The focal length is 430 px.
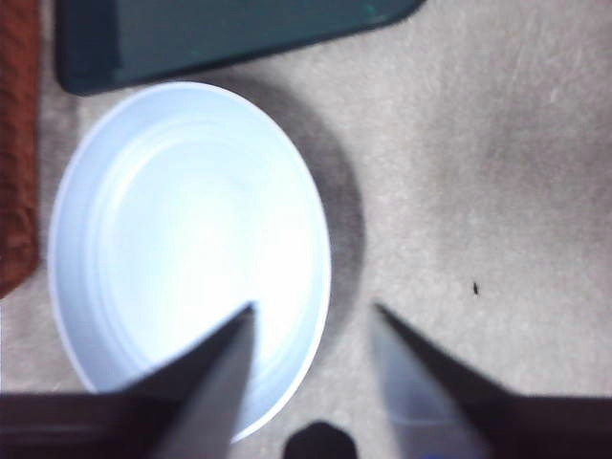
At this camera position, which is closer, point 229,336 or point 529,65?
point 229,336

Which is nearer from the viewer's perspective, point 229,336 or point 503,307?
point 229,336

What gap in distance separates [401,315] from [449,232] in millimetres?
46

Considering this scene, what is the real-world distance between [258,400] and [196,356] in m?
0.15

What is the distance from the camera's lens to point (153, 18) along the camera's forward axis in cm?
27.4

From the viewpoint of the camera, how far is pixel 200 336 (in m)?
0.26

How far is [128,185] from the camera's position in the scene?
286 mm

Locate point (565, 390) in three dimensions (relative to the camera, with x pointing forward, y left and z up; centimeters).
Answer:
(17.8, -10.4, -6.7)

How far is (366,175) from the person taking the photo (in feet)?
0.71

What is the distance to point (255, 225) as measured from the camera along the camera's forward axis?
9.63 inches

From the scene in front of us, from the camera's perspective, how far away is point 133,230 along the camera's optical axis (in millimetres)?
285

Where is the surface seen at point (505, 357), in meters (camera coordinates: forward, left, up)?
(0.188, -0.083, -0.056)

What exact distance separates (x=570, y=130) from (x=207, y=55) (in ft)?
0.64

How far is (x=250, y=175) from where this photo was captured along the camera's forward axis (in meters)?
0.25

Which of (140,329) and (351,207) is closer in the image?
(351,207)

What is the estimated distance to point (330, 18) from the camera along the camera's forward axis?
218 mm

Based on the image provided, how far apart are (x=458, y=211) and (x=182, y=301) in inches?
6.75

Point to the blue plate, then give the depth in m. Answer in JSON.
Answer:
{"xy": [183, 249], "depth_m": 0.267}
